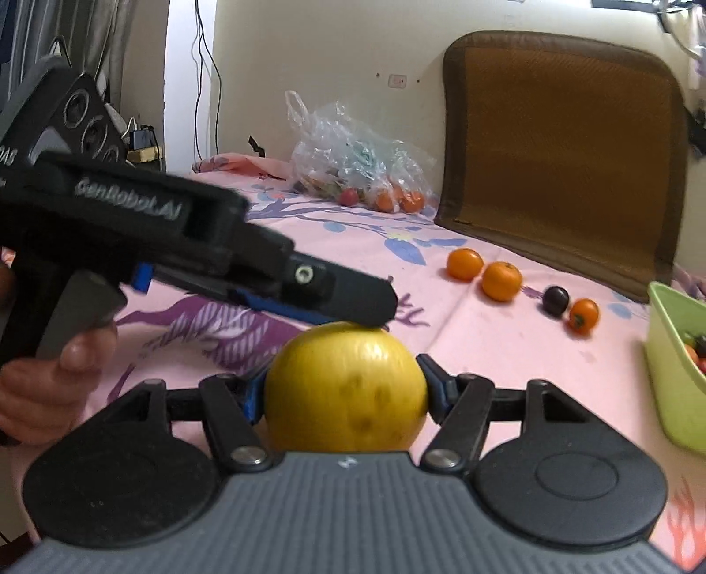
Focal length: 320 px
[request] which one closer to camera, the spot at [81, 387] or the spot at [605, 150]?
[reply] the spot at [81, 387]
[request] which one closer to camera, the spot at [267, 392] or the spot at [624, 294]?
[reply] the spot at [267, 392]
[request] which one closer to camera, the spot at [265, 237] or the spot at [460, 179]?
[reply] the spot at [265, 237]
